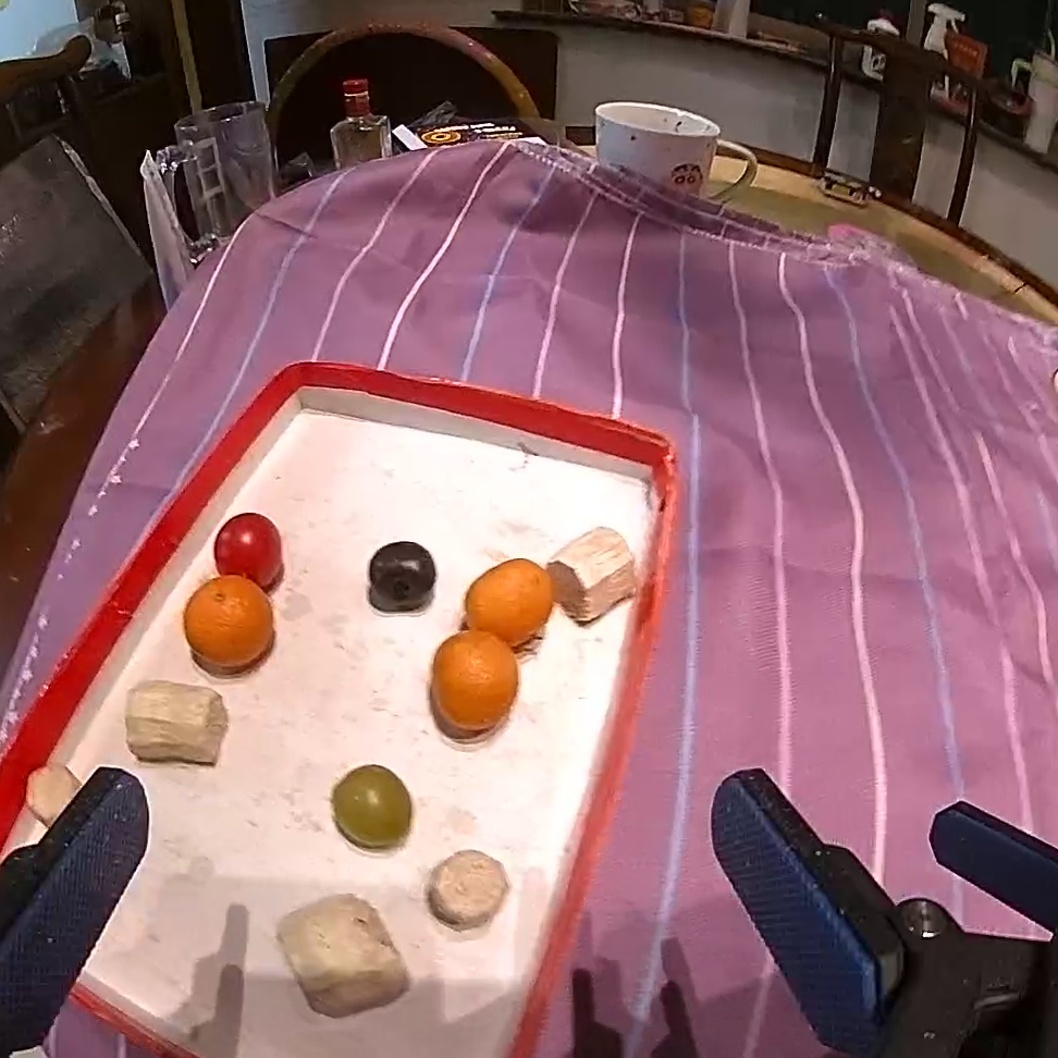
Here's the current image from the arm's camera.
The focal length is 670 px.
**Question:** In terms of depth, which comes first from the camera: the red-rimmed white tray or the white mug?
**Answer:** The red-rimmed white tray.

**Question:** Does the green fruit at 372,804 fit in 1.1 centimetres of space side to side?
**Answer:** No.

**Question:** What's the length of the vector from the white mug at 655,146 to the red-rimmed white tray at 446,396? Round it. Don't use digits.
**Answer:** Twenty-nine centimetres.

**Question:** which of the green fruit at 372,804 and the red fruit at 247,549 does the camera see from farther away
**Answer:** The red fruit.

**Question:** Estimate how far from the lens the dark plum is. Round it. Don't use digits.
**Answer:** Twenty-six centimetres.

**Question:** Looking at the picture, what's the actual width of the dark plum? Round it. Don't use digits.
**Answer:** Three centimetres.

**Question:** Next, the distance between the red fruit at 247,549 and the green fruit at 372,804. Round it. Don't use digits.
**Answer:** Twelve centimetres.

